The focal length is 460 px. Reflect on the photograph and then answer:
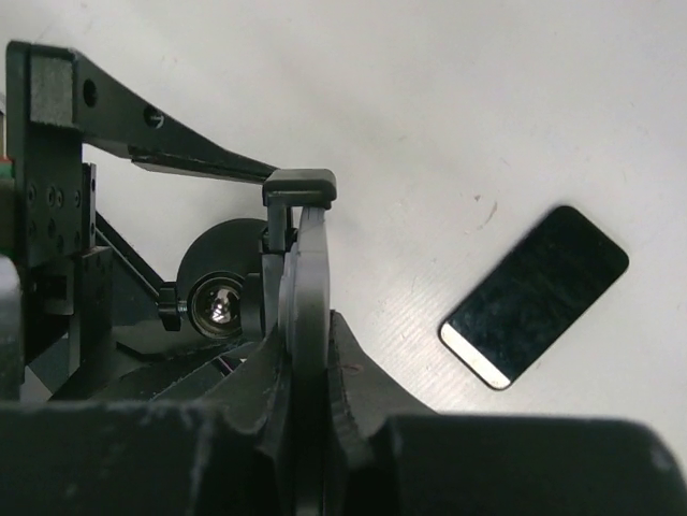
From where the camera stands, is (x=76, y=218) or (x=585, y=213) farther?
(x=585, y=213)

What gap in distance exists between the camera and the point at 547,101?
0.388 m

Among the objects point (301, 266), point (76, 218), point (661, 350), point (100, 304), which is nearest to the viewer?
point (301, 266)

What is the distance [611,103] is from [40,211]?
0.412 meters

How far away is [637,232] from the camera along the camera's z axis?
38.3 centimetres

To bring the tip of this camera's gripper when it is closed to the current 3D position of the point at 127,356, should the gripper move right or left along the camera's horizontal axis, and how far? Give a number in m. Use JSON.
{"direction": "left", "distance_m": 0.077}

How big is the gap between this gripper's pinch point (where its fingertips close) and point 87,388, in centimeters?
8.5

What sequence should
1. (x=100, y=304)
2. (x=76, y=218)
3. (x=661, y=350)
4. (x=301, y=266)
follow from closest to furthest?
(x=301, y=266), (x=76, y=218), (x=100, y=304), (x=661, y=350)

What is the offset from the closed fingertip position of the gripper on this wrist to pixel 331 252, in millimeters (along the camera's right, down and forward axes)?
(1, -23, 241)

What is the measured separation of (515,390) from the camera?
0.382 meters

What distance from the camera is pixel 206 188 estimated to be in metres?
0.397

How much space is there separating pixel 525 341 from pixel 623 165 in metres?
0.161

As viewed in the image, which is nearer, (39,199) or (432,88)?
(39,199)

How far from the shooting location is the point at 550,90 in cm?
38.8

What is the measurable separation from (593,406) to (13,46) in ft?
1.394

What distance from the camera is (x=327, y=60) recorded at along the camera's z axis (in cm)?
39.5

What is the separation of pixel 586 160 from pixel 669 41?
0.372ft

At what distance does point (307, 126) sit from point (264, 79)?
0.186 ft

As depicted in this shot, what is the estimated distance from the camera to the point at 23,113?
11.3cm

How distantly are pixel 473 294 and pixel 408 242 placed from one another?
6.7 cm

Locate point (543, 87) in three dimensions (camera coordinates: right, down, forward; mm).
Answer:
(160, -139, 388)

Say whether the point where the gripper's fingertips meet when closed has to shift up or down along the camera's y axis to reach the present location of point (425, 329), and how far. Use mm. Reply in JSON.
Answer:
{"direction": "down", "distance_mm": 40}

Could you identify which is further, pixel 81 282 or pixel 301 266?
pixel 81 282

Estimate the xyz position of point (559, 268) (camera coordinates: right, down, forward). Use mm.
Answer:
(167, 8, 378)

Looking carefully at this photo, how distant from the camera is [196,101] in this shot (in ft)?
1.309

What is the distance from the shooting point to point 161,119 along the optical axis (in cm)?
15.9

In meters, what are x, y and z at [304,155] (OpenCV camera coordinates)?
(-0.037, -0.088, 0.393)
